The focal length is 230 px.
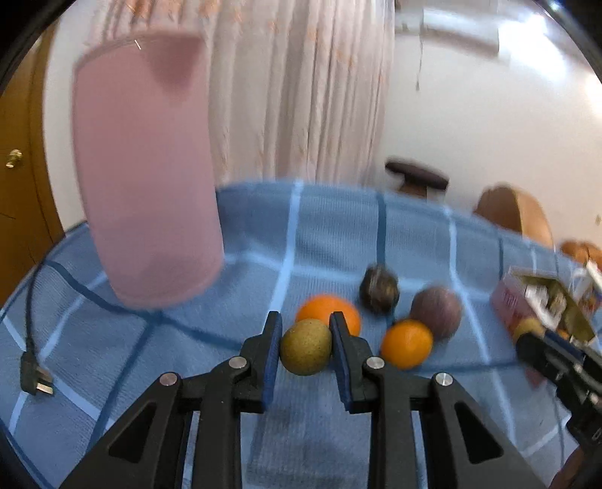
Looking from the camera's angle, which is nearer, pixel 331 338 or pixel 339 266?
pixel 331 338

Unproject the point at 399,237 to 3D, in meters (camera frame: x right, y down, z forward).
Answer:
(0.115, -0.025, 0.258)

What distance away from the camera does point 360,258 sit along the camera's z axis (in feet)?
0.828

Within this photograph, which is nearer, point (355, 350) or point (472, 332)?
point (355, 350)

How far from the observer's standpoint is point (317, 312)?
5.94 inches

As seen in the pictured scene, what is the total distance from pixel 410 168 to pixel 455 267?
6.035 feet

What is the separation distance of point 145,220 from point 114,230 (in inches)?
1.13

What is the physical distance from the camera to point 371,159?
2113 millimetres

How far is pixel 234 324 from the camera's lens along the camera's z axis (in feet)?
0.571

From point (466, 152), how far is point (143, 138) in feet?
8.582

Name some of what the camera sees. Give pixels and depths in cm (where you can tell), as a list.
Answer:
- plug [36,378]
- purple fruit [437,312]: 15.5 cm
- dark brown fruit [378,288]: 19.0 cm
- small olive-brown round fruit [306,352]: 10.1 cm
- tall pink cylinder [147,169]: 12.0 cm

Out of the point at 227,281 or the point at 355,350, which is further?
the point at 227,281

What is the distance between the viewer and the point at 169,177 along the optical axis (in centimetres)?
13.6

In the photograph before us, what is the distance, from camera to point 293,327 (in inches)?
4.42

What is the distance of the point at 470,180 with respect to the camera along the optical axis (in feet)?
6.081

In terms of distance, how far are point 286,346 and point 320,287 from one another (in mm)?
119

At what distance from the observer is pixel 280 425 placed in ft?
0.375

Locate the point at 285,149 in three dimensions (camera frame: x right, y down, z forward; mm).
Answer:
(-97, -605, 1180)
